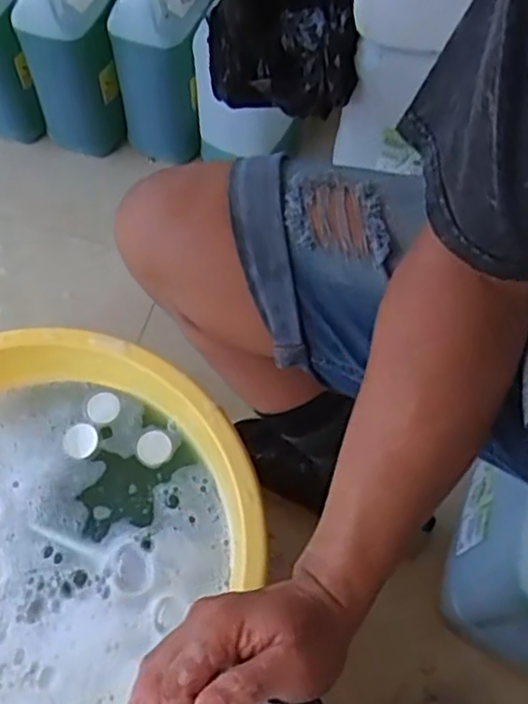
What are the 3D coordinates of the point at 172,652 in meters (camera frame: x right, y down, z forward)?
(-0.051, 0.169, 0.392)

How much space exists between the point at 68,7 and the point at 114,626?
0.76 metres

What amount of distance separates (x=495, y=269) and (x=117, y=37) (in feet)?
2.33

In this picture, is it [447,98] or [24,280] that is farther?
[24,280]

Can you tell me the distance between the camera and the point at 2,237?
1090mm

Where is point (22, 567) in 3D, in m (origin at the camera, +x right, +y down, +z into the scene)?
(-0.268, 0.240, 0.763)

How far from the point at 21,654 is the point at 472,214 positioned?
2.043ft

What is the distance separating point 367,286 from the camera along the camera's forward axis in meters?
0.53

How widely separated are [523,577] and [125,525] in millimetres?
405

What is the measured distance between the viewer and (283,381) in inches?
26.30

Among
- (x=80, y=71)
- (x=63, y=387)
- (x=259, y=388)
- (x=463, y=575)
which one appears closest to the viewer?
(x=259, y=388)

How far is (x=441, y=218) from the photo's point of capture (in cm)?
41.9

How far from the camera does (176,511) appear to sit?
0.78 meters

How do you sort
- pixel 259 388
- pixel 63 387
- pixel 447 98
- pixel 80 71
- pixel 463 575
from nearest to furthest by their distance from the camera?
pixel 447 98 < pixel 259 388 < pixel 463 575 < pixel 63 387 < pixel 80 71

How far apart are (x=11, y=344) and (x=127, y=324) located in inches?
11.10

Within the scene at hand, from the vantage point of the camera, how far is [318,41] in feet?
2.81

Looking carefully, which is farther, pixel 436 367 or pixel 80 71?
pixel 80 71

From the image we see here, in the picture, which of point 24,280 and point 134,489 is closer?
point 134,489

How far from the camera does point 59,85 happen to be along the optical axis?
101.0 cm

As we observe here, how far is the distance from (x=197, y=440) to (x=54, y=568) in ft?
0.70

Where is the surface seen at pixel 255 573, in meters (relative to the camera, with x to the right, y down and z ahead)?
(-0.009, 0.219, 0.698)

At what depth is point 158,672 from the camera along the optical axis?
39.3 cm

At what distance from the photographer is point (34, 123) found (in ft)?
3.80
